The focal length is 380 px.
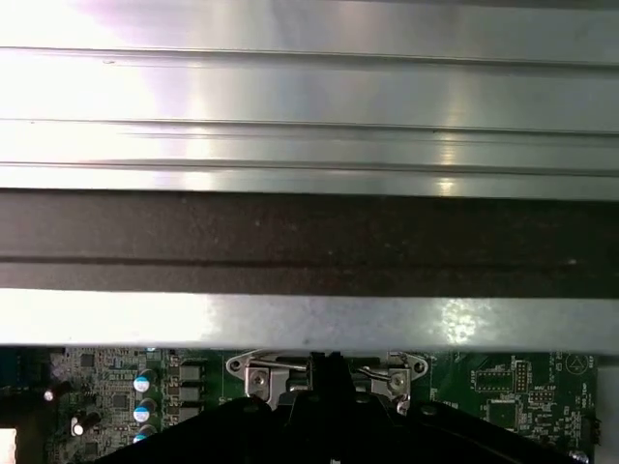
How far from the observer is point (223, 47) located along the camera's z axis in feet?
0.71

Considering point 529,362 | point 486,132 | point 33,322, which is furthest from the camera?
point 486,132

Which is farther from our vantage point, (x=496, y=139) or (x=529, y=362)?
(x=496, y=139)

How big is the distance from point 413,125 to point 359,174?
0.137 feet

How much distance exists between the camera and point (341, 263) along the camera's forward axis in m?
0.04

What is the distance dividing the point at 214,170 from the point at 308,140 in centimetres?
5.8

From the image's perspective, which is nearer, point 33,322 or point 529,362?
point 33,322

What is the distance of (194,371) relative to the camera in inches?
7.39

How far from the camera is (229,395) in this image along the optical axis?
19.5 centimetres

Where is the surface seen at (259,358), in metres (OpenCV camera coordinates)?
(-0.024, 0.060, 0.194)

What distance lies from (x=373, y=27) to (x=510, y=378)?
206 mm

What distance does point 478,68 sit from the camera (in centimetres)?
21.9

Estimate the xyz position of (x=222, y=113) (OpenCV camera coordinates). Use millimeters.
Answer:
(-48, -72, 219)

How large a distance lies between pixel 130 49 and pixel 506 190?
0.770 ft

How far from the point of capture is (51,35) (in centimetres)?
21.4

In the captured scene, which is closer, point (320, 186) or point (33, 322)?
point (33, 322)

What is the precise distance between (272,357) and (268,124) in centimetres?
12.9

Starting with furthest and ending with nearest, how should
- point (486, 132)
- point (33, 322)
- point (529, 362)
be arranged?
point (486, 132) > point (529, 362) > point (33, 322)

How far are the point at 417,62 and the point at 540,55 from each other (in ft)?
0.23

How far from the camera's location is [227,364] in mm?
193

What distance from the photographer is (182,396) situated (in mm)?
188

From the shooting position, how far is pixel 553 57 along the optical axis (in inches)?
8.55

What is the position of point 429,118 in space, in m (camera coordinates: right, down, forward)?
(0.071, -0.070, 0.221)
